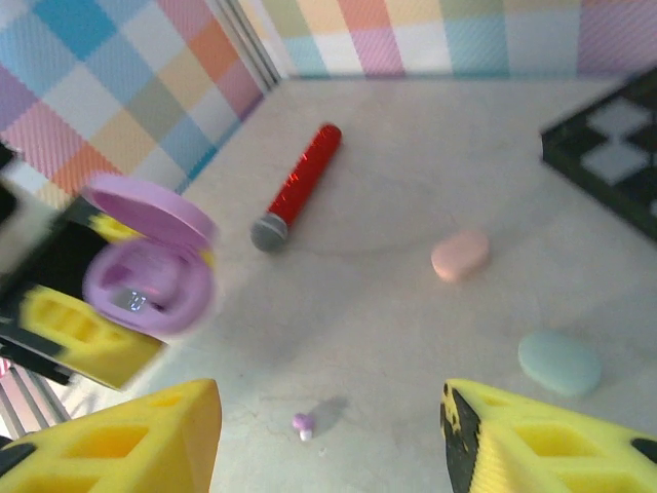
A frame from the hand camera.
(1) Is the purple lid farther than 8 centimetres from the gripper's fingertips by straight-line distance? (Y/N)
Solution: Y.
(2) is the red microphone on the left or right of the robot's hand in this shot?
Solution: Left.
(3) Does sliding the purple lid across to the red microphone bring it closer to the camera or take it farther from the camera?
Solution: Farther.
